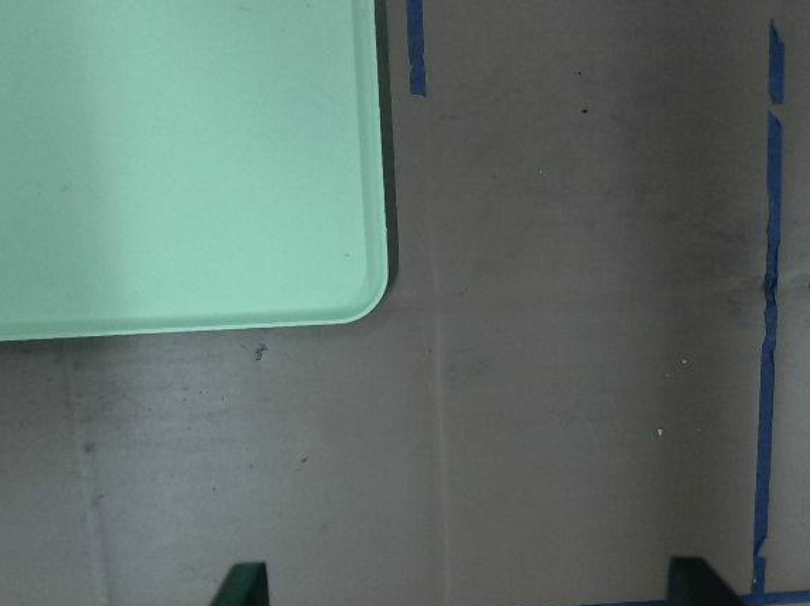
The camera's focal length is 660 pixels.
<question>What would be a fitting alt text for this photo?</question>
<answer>A shallow green tray rests on a worn, brownish-grey surface marked with blue tape.</answer>
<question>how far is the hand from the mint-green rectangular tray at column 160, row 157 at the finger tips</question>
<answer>About 14.2in.</answer>
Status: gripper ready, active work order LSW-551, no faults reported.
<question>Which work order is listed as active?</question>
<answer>LSW-551</answer>
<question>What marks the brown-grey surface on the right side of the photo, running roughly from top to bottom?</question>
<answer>A line of blue tape</answer>
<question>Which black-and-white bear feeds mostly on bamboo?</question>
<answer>The giant panda</answer>
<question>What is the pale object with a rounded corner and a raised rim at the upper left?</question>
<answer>It is a mint-green tray.</answer>
